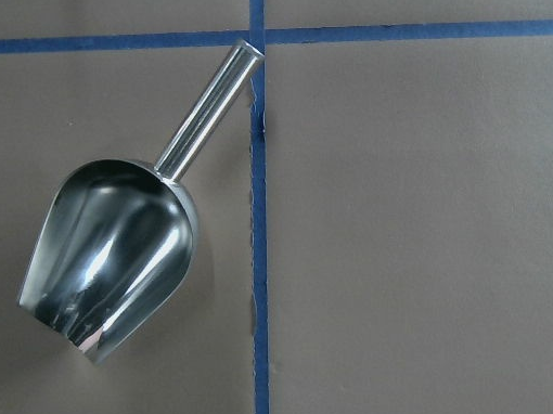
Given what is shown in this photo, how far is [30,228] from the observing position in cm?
36.9

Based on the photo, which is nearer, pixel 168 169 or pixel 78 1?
pixel 168 169

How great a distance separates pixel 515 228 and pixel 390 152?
0.098 m

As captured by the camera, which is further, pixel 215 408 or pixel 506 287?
pixel 215 408

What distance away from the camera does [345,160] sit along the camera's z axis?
342 mm

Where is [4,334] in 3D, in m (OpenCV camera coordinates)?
(-0.197, 0.092, 0.373)

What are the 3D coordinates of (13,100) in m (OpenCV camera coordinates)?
(-0.187, -0.076, 0.368)

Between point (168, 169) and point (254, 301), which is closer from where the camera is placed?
point (168, 169)

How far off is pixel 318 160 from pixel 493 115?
0.399ft

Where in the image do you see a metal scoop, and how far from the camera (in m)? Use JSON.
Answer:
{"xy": [112, 260], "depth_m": 0.330}

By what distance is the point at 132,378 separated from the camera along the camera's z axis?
0.362m

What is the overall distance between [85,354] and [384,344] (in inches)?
8.00

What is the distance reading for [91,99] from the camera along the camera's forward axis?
36.1cm

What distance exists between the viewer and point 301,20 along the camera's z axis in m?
0.343

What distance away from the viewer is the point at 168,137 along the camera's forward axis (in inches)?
13.99

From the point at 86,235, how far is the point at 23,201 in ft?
0.248

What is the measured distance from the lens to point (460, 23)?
331 millimetres

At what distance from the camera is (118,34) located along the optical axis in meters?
0.358
